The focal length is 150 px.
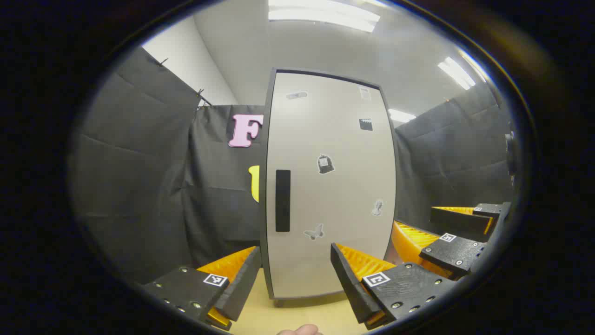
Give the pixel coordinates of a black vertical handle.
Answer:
(282, 200)

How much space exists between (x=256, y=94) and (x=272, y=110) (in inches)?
108.13

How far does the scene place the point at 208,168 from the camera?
3.337 feet

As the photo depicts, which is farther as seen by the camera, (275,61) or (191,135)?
(275,61)

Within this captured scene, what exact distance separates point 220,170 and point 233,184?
167 mm

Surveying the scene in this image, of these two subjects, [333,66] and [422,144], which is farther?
[333,66]

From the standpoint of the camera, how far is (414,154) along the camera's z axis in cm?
89.7

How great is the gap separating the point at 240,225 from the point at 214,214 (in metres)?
0.220

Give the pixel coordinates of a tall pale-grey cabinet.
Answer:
(330, 186)

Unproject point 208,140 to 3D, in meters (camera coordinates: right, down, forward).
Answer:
(-0.742, -0.280, 1.086)

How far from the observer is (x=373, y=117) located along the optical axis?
0.444m

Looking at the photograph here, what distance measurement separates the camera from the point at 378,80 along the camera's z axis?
1685mm

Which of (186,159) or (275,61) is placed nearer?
(186,159)

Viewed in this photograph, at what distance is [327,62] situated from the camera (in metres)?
1.583

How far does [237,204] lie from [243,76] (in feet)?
8.024

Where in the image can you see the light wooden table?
(302, 311)

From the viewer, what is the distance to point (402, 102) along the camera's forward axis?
1.976 m

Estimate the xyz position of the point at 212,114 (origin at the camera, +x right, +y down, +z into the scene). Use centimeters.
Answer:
(-79.2, -59.2, 117.0)

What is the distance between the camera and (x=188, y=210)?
866 millimetres

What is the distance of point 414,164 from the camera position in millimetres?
884
